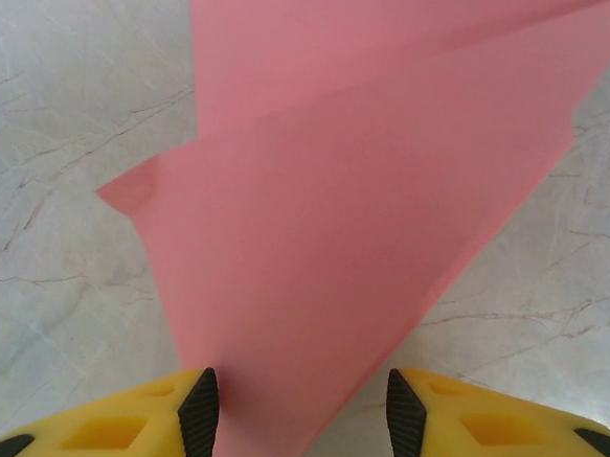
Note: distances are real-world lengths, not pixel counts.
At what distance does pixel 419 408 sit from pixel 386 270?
1.64 inches

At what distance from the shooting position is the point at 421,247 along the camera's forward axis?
10.8cm

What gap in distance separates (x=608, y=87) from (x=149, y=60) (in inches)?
4.94

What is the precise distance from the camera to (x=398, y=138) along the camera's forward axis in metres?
0.110

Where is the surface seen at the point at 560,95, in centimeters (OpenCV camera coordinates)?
(6.7, -3.5, 10.8)

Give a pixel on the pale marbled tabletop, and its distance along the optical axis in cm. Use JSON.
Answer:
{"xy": [52, 141], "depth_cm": 11.9}

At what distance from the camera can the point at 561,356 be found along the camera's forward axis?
0.103 meters

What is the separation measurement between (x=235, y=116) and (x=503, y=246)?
0.261ft

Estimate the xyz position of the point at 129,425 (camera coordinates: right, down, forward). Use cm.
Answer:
(-3.0, 3.4, 6.8)

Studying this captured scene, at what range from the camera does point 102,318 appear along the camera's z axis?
113 mm

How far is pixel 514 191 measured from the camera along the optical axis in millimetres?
107

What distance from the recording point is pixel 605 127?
10.7 centimetres

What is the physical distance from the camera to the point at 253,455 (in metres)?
0.107

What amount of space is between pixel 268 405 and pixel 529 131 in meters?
0.100

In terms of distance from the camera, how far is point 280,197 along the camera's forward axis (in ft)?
0.367
